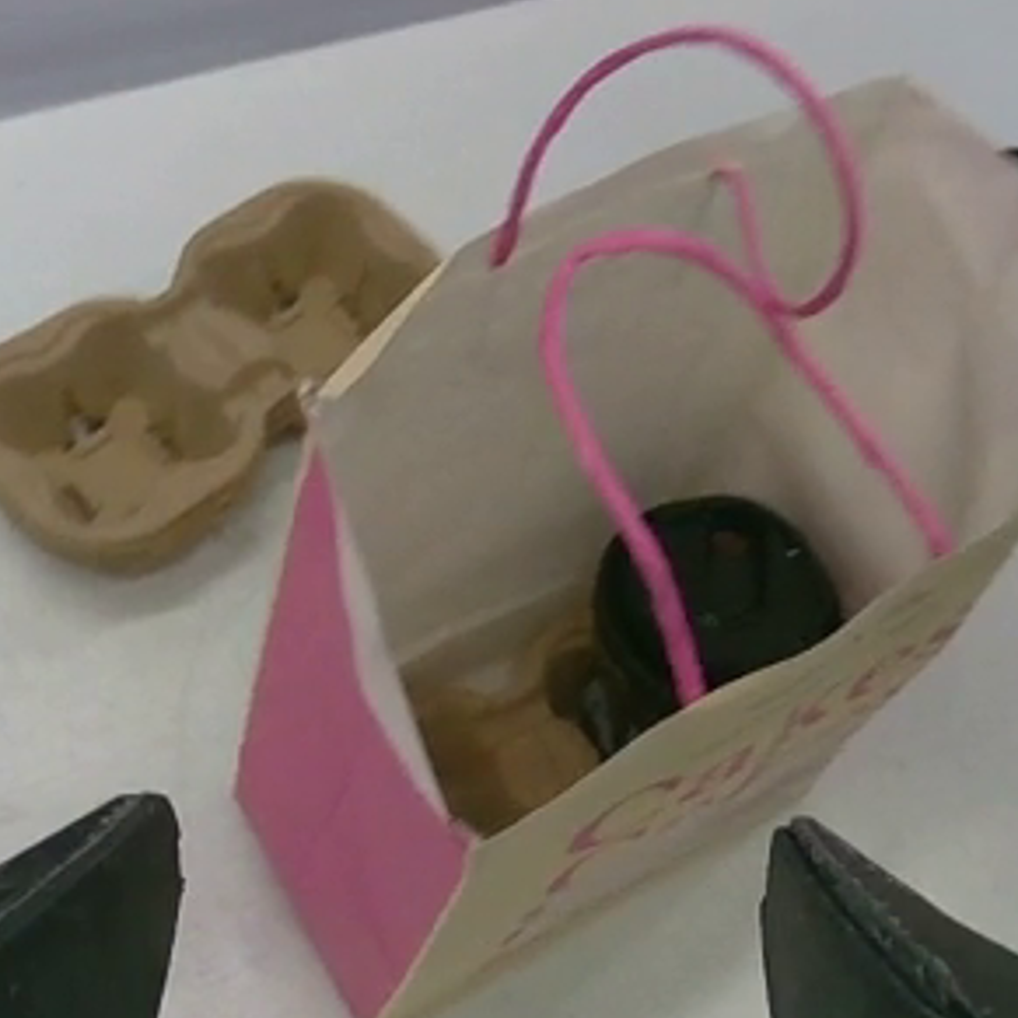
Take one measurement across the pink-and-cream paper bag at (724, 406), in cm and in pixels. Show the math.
Real span ≈ 32.6 cm
Opposite edges: (302, 915), (959, 124)
Span in pixels = √((959 - 302)² + (915 - 124)²) = 1028 px
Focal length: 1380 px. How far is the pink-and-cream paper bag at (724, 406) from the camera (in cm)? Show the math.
Depth = focal length × real span / span in pixels = 1380 × 32.6 / 1028 = 43.8 cm
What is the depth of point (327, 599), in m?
0.318
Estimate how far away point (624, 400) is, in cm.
44.2
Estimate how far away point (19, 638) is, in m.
0.551
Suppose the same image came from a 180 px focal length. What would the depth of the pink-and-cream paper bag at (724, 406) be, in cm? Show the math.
Depth = focal length × real span / span in pixels = 180 × 32.6 / 1028 = 5.7 cm
